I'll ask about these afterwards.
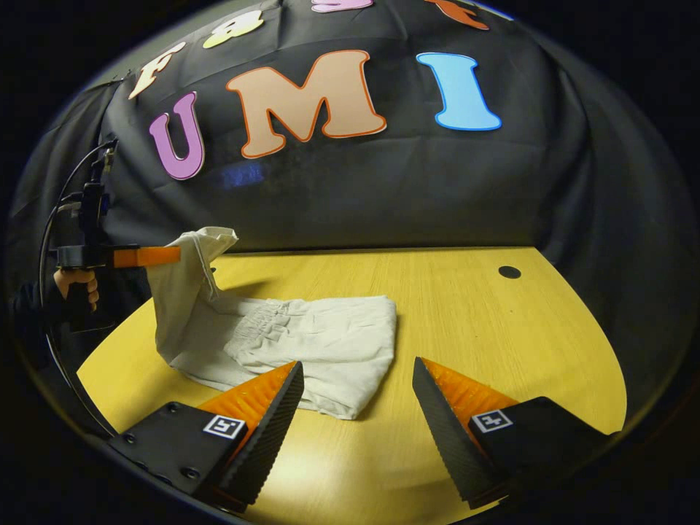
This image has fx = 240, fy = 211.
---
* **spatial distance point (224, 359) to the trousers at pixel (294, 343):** 13 cm
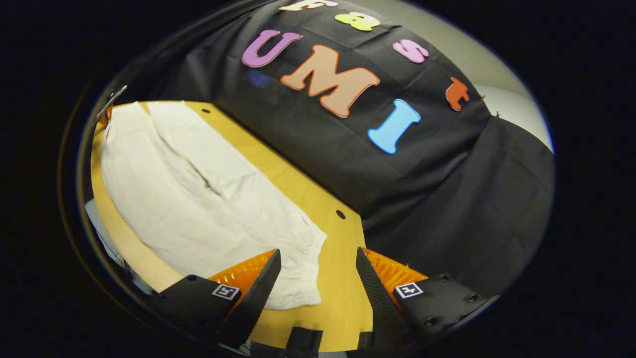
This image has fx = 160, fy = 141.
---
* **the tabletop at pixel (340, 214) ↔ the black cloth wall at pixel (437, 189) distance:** 60 cm
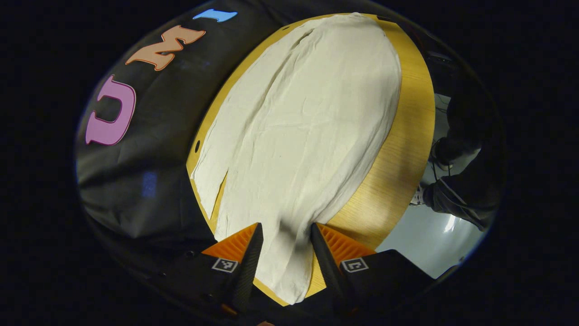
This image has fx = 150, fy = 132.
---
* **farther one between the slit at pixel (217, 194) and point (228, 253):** The slit at pixel (217, 194)
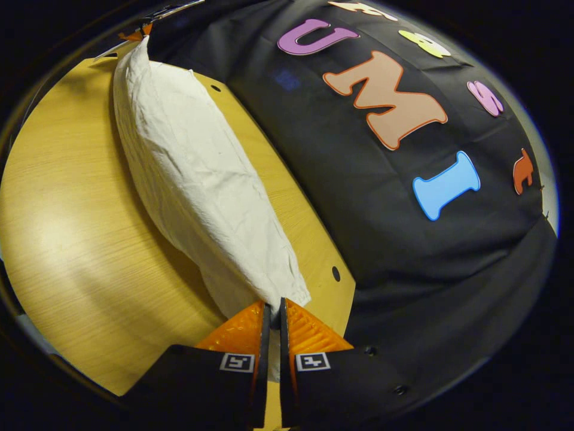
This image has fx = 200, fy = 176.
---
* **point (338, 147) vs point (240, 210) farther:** Point (338, 147)
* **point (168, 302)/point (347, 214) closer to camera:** Point (168, 302)
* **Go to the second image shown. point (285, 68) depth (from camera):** 57 cm
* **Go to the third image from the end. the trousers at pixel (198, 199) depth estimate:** 25 cm
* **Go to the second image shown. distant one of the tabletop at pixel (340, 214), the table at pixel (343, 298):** The tabletop
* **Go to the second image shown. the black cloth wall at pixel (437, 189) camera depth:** 74 cm
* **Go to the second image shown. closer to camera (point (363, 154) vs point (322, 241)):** Point (322, 241)
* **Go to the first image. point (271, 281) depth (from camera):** 59 cm
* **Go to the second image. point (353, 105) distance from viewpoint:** 64 cm
